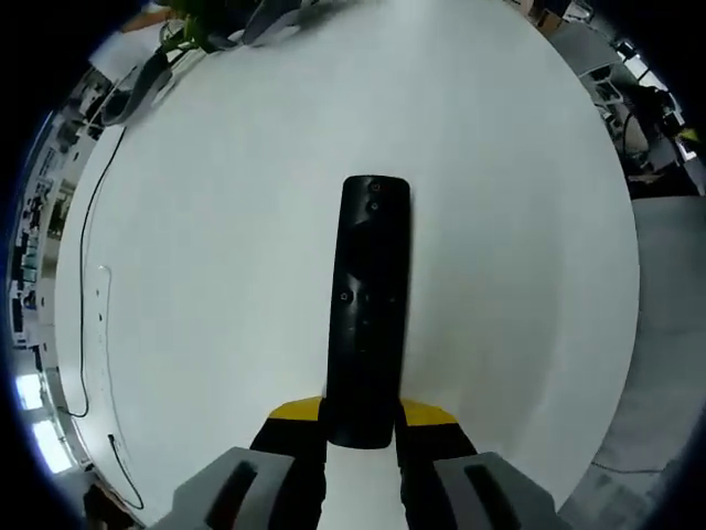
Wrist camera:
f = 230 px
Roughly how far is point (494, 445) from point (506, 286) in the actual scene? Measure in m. 0.111 m
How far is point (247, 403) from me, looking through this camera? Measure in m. 0.123 m
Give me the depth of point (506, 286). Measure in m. 0.123 m
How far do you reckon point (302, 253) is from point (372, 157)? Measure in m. 0.075 m
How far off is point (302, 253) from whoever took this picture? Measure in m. 0.130 m
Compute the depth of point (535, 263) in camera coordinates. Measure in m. 0.123 m
